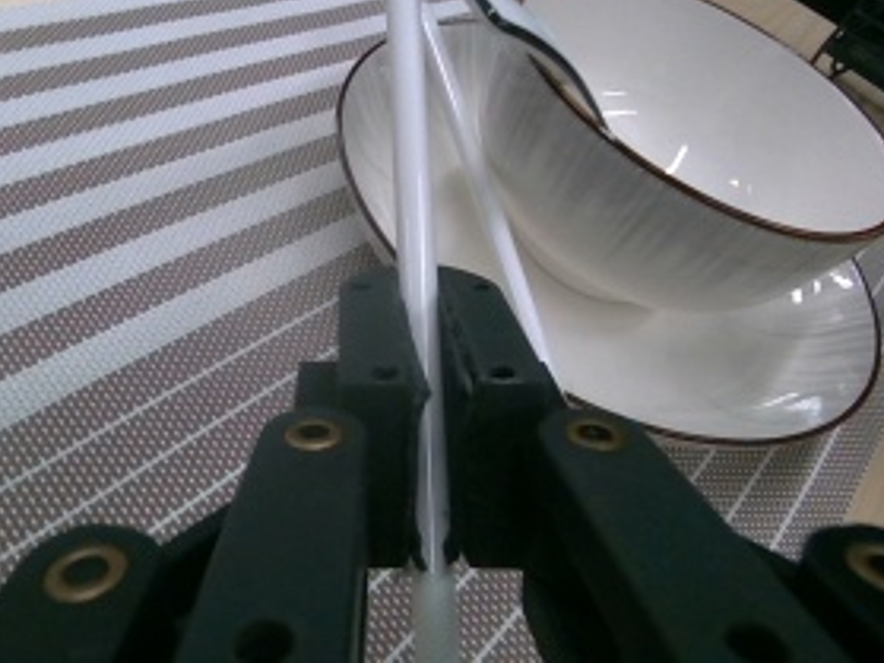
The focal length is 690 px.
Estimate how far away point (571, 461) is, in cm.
6.7
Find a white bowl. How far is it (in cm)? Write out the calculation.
Pixel: (685, 210)
Edge pixels: (490, 88), (882, 232)
Apparent span = sqrt((882 - 490)**2 + (232 - 88)**2) = 418 px
Real span ~ 9.9 cm
Depth = focal length * real span / apparent span = 690 * 9.9 / 418 = 16.3 cm
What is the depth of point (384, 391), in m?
0.077
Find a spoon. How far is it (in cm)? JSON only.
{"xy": [505, 14], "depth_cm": 13.9}
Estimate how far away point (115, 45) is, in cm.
24.6
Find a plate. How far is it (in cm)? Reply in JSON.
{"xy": [746, 375], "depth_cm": 21.0}
